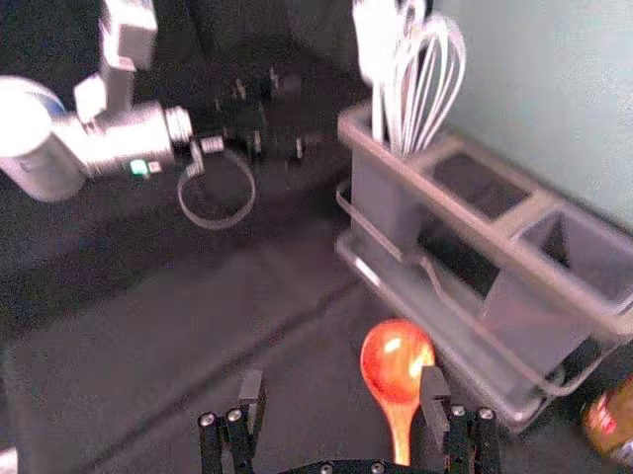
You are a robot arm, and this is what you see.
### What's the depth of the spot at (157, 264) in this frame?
roughly 42.1 cm

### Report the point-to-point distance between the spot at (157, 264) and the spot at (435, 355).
roughly 29.7 cm

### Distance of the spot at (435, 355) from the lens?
roughly 34.0 cm

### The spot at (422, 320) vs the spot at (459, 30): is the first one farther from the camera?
no

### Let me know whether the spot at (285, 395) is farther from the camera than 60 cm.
no

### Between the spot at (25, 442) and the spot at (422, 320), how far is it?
roughly 34.3 cm

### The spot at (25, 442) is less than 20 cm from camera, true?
no

